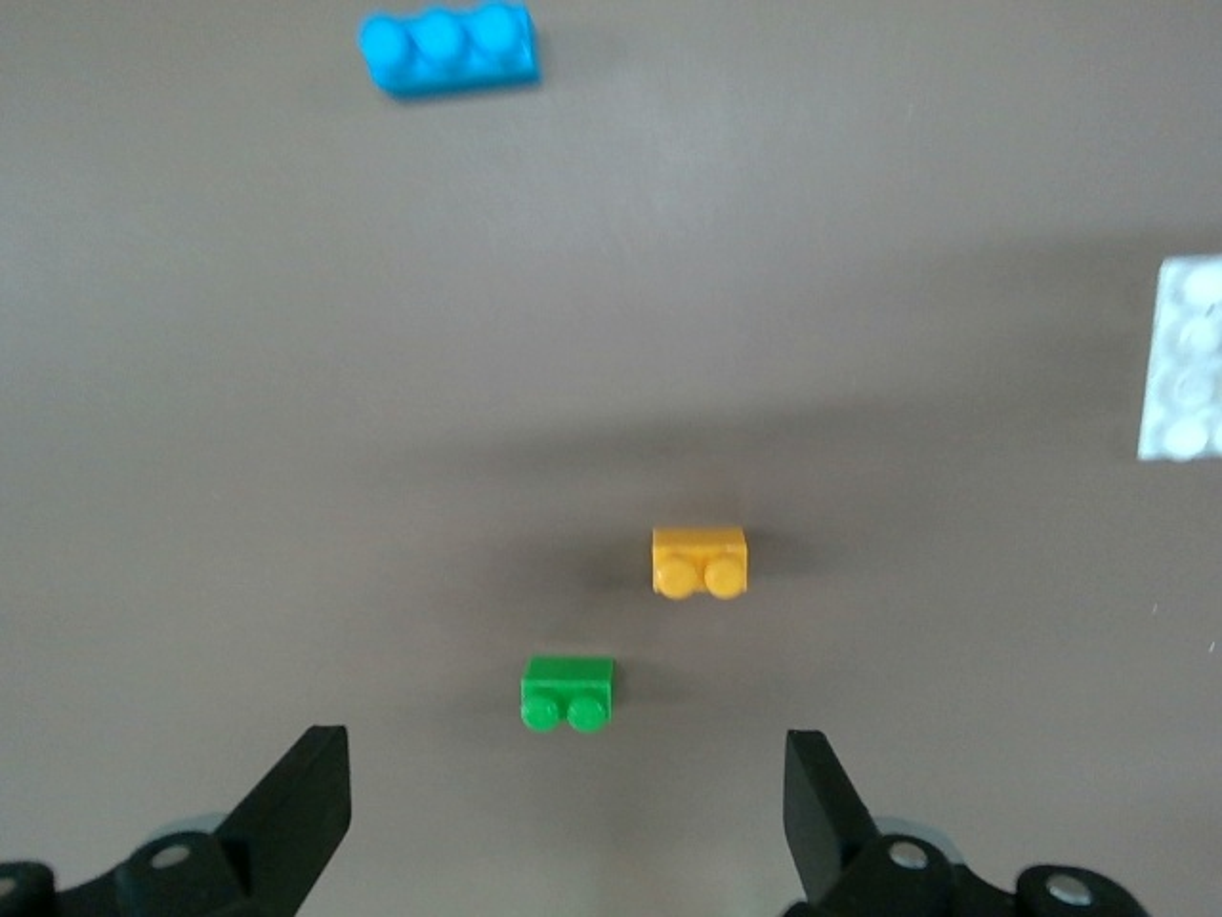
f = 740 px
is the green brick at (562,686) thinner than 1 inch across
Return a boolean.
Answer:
False
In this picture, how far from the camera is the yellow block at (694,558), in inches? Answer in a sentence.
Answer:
Relative to the camera, the yellow block at (694,558) sits at a depth of 19.5 inches.
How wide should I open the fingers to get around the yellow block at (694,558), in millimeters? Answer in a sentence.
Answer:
The span of the yellow block at (694,558) from edge to edge is 43 millimeters.
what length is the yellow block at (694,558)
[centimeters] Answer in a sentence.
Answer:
From one end to the other, the yellow block at (694,558) is roughly 6.2 centimeters.
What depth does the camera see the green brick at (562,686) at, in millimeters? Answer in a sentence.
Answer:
From where the picture was taken, the green brick at (562,686) is about 513 millimeters away.
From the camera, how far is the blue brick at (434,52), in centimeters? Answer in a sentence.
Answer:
The distance from the camera to the blue brick at (434,52) is 40.5 centimeters.
